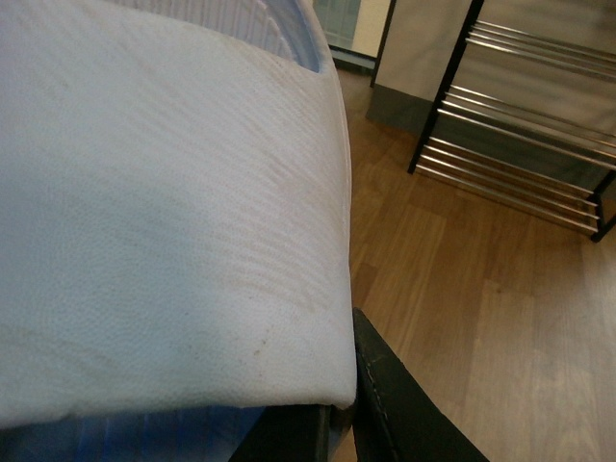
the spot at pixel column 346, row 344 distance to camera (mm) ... 72
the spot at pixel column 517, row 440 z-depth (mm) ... 537
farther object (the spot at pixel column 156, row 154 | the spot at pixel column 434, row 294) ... spot at pixel column 434, row 294
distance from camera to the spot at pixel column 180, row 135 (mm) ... 64
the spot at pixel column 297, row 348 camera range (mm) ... 65
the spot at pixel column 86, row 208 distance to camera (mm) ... 59
